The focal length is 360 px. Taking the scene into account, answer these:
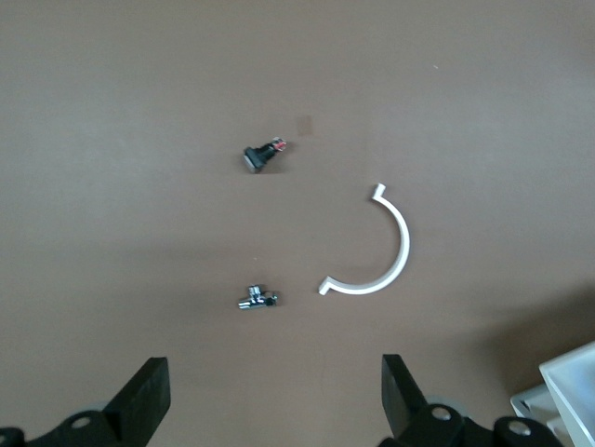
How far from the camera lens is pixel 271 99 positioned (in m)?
0.56

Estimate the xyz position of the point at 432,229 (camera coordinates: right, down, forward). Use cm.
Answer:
(20.8, 0.3, 56.5)

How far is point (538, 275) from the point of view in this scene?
56.1 cm

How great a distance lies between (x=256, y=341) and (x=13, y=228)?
0.46 meters

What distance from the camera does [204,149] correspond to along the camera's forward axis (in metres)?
0.57

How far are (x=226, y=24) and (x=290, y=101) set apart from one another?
15.2 centimetres

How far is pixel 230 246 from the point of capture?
0.59 meters

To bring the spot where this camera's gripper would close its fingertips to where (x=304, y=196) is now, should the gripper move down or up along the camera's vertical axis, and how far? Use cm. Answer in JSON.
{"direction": "up", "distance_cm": 11.2}

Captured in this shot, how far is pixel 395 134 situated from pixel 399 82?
0.255ft

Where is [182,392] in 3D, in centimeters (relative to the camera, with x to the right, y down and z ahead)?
(-20.4, 28.6, 62.1)

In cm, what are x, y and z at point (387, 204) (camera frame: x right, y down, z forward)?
(13.2, -3.5, 55.0)

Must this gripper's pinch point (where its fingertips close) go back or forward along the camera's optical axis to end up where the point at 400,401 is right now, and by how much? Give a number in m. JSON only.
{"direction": "back", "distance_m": 0.042}

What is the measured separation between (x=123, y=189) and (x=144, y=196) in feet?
0.12

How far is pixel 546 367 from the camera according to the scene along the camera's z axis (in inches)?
16.96

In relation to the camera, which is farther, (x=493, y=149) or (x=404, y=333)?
(x=404, y=333)

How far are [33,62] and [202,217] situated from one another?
1.200 feet

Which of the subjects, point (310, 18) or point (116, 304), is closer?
point (310, 18)

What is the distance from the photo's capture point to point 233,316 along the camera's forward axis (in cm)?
60.0

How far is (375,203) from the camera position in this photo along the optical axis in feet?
1.85

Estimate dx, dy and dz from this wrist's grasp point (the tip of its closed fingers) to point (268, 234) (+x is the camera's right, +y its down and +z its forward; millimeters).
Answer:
(-42, -52, 417)

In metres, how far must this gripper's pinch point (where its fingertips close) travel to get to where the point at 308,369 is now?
0.47

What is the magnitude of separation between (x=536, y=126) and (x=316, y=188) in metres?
0.34

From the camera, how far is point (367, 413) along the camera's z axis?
60.5cm

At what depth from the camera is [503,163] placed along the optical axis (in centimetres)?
54.7

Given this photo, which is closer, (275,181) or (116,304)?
(275,181)
